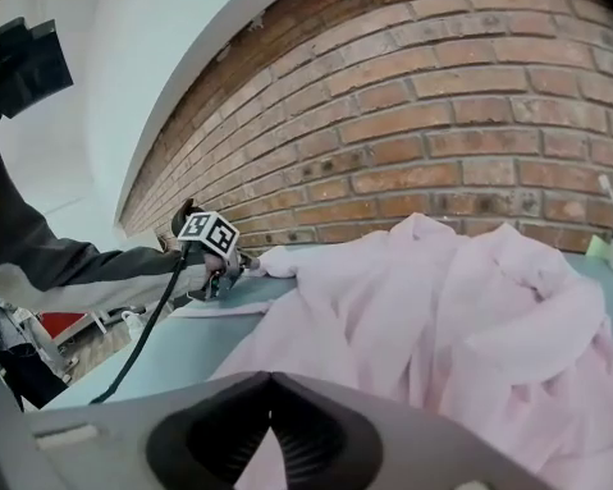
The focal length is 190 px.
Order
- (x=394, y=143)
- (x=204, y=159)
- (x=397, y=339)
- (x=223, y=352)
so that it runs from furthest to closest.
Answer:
1. (x=204, y=159)
2. (x=394, y=143)
3. (x=223, y=352)
4. (x=397, y=339)

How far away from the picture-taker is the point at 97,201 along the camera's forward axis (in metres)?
1.885

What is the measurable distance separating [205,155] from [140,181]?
1.024 m

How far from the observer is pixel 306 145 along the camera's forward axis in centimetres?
49.4

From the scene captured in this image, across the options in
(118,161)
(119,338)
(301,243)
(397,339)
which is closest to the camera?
(397,339)

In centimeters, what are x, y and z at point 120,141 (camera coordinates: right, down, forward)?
(-107.7, -69.6, 80.8)

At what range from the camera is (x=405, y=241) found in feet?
1.280

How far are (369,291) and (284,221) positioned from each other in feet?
1.361

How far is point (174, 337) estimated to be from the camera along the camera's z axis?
11.07 inches

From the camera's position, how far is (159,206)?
114.2cm

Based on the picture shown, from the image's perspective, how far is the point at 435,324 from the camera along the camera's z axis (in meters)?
0.190

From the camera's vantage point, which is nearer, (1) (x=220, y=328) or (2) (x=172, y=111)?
(1) (x=220, y=328)

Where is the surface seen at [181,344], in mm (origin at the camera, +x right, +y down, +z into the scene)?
(-212, 168, 257)

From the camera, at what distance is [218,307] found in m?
0.353

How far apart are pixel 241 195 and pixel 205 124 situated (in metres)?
0.320

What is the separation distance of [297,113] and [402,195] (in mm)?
326

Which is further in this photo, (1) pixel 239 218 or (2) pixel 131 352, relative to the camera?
(1) pixel 239 218

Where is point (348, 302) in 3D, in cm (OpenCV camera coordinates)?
(5.8, 7.6, 25.3)

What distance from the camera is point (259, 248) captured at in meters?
0.740

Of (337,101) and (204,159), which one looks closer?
(337,101)

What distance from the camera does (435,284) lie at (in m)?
0.257

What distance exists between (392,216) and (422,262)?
0.168m

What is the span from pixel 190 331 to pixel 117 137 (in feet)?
4.632
